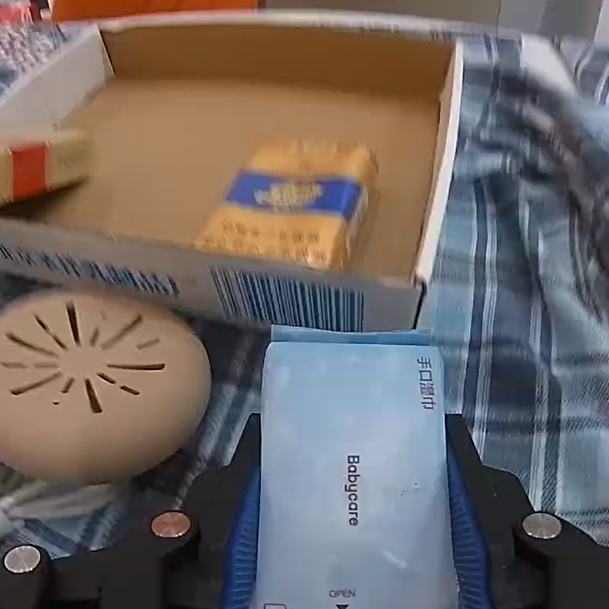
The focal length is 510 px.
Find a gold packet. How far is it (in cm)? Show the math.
Position in the image: (297, 201)
Edge pixels: (229, 189), (365, 210)
Size in the image = √((365 − 229)² + (210 − 189)²) = 138 px
Actual size ≈ 5.5 cm
Depth = focal length × actual size ÷ size in the image = 510 × 5.5 ÷ 138 = 20.3 cm
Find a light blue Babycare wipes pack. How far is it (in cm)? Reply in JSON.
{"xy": [357, 581], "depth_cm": 8.7}
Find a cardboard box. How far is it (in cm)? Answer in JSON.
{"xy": [172, 100], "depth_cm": 28.1}
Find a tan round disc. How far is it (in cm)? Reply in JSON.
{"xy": [80, 386], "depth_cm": 13.1}
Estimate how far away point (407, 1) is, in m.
0.914
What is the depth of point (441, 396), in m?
0.111
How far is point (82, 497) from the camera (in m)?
0.131
